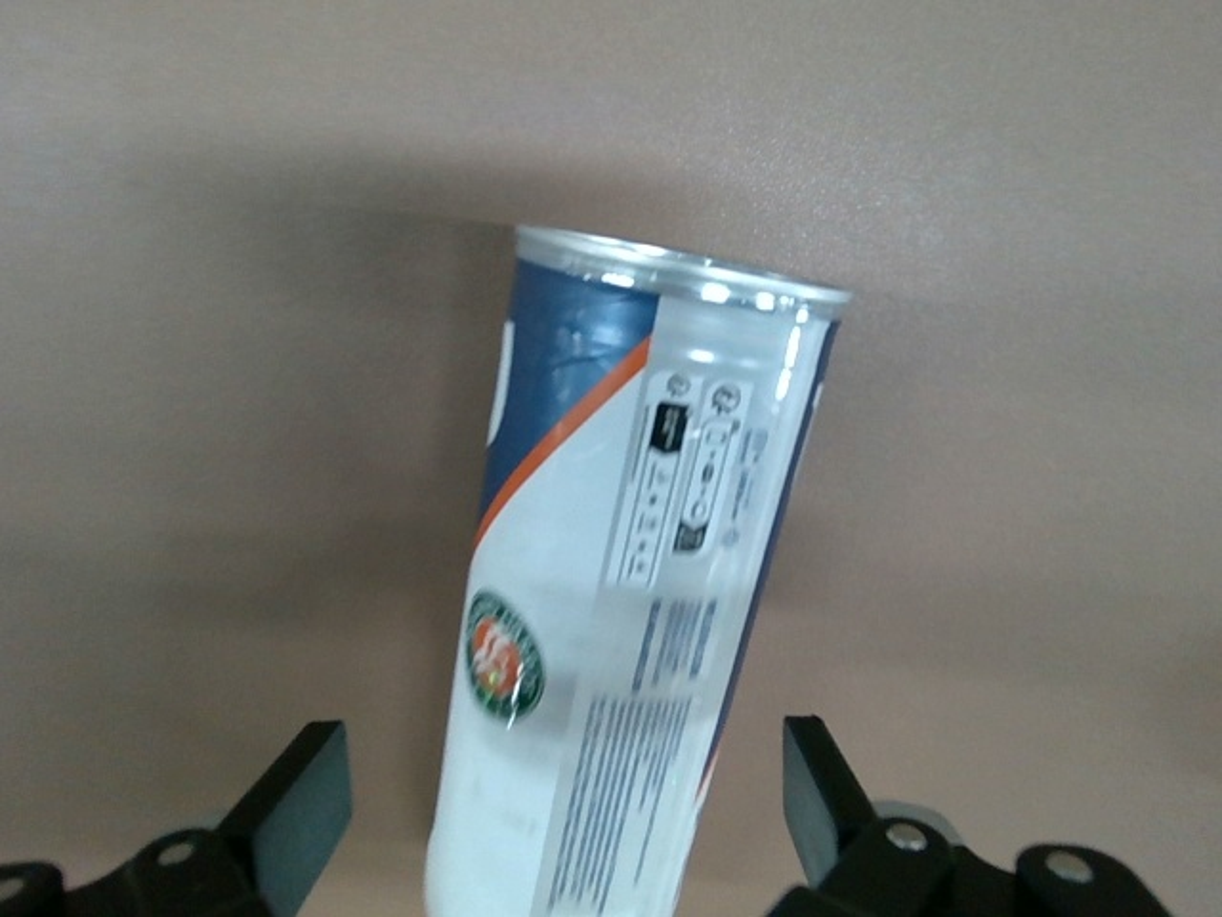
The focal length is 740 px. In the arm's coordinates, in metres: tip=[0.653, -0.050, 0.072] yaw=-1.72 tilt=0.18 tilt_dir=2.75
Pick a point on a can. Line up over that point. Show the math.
Can: pixel (632, 631)
Where the gripper would land: (567, 730)
Error right in the picture ≈ 0.015 m
Error up in the picture ≈ 0.030 m
Picture right, in the arm's axes = (cos(yaw), sin(yaw)) = (cos(-1.72), sin(-1.72)) = (-0.149, -0.989)
Picture up, in the arm's axes = (-sin(yaw), cos(yaw)) = (0.989, -0.149)
Move = error right × picture right + error up × picture up = 0.015 × (-0.149, -0.989) + 0.030 × (0.989, -0.149) = (0.027, -0.019) m
New position = tip + move = (0.653, -0.050) + (0.027, -0.019) = (0.680, -0.069) m
Distance to move = √(0.027² + (-0.019)²) = 0.033 m
Lined up before moving (within 0.02 m)? 0.033 ≥ 0.02, so no
